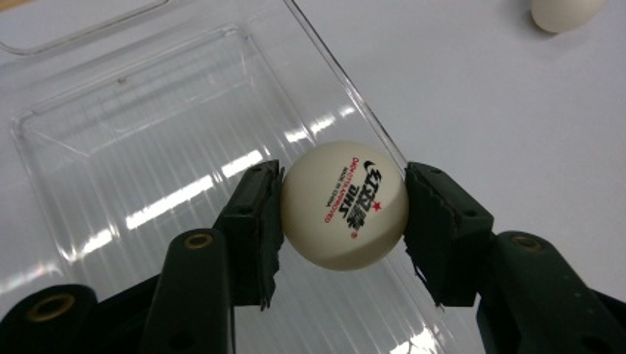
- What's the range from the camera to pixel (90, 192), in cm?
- It's about 18.2 cm away.
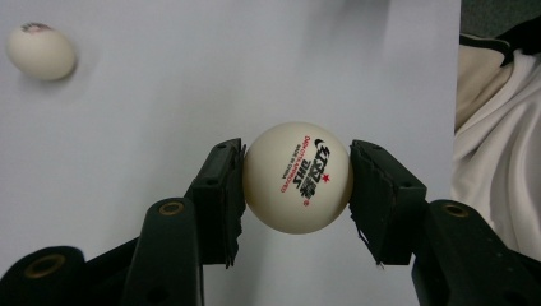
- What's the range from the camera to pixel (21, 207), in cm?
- It's about 19.9 cm away.
